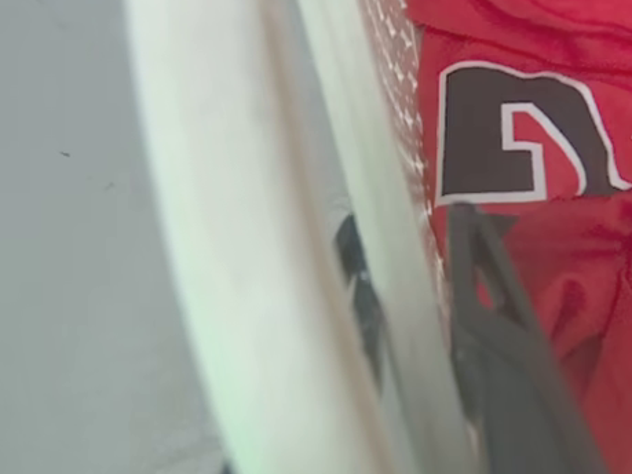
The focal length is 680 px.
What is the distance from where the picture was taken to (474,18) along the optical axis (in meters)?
0.195

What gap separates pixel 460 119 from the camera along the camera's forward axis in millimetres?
191

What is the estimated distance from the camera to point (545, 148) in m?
0.186

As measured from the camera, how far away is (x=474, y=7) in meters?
0.195
